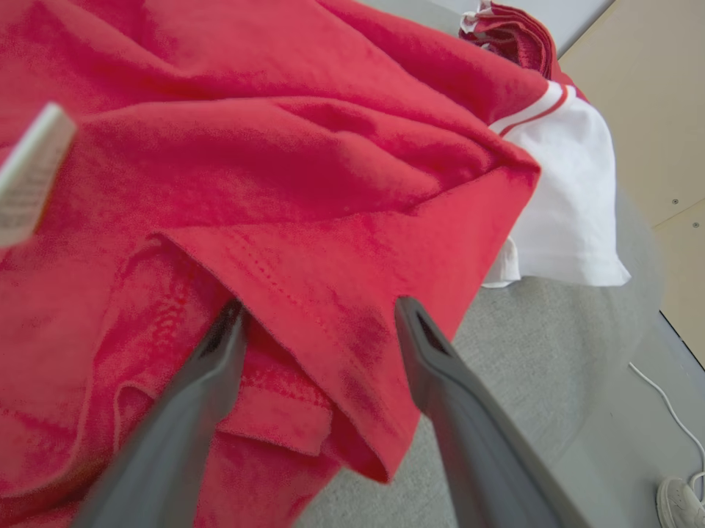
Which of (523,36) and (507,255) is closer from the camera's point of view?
(507,255)

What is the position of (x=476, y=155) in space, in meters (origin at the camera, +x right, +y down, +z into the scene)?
(0.052, -0.047, 0.159)

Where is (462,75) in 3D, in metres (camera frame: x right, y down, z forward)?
(0.052, -0.090, 0.174)

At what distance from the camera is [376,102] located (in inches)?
5.43

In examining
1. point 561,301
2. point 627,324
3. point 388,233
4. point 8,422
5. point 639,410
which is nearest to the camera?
point 8,422

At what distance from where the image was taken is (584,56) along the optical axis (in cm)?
107.9

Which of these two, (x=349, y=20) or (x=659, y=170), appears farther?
(x=659, y=170)

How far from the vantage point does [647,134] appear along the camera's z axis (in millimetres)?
1047

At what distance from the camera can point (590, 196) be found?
192mm

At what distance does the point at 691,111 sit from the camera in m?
0.968

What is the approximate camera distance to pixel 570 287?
0.259 meters

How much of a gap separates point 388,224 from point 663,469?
1.113m

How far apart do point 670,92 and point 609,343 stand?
3.548ft

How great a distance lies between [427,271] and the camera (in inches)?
5.31

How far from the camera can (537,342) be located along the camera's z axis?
0.218 metres

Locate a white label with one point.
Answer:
(16, 180)

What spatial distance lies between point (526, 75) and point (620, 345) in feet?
0.715

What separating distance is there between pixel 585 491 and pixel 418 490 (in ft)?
2.643
